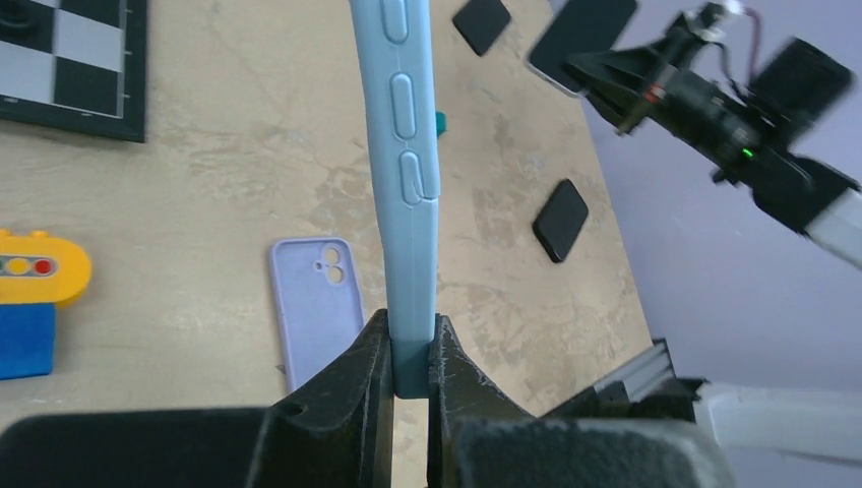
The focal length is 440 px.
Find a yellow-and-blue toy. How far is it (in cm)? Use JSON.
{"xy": [31, 305], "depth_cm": 23.7}
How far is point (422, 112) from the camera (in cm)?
8.2
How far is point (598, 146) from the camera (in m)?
0.848
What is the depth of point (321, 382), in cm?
8.7
